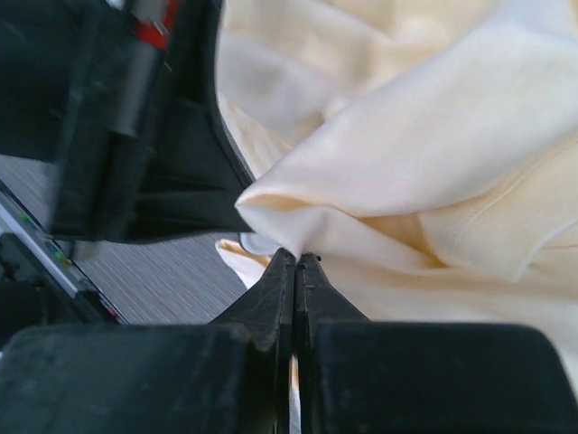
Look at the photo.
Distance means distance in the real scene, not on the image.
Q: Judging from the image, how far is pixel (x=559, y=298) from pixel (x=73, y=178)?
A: Estimated: 8.6 inches.
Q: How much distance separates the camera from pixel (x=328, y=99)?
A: About 8.7 inches.
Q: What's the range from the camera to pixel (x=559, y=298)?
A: Approximately 7.4 inches.
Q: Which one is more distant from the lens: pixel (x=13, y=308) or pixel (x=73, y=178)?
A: The farther one is pixel (x=13, y=308).
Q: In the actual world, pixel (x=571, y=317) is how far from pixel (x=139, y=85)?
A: About 8.4 inches.
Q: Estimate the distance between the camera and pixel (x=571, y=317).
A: 7.3 inches, roughly.
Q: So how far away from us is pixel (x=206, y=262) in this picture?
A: Roughly 12.0 inches.
